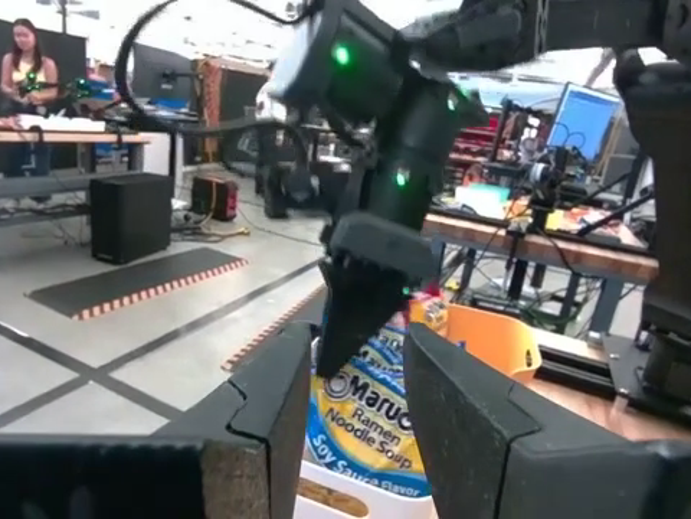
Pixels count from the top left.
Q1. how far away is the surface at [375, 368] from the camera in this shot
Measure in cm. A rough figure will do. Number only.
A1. 32

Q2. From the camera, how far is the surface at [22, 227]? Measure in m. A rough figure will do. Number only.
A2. 3.51

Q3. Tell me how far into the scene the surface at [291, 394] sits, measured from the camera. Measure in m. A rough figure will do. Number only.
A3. 0.07

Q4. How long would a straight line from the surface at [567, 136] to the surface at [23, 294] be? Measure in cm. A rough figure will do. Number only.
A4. 320

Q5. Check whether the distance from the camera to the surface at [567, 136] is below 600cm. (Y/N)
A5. Y

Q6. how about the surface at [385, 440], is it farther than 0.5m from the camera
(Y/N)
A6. N

